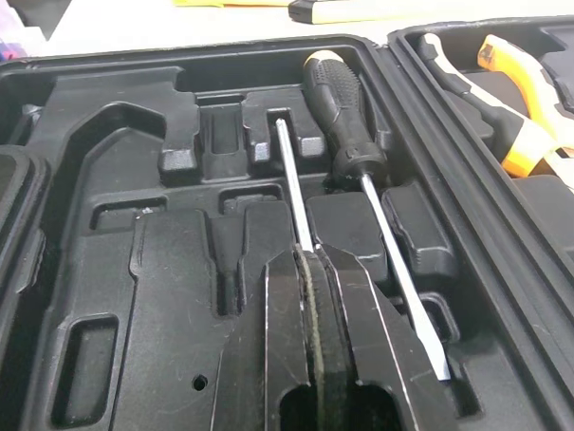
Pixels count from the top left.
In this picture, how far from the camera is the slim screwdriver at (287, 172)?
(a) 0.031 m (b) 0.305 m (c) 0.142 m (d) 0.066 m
c
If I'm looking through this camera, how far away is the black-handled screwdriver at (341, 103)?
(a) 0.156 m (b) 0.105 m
a
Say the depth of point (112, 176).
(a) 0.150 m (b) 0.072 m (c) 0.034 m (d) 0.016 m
a
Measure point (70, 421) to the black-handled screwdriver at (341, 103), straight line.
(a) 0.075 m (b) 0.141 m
b
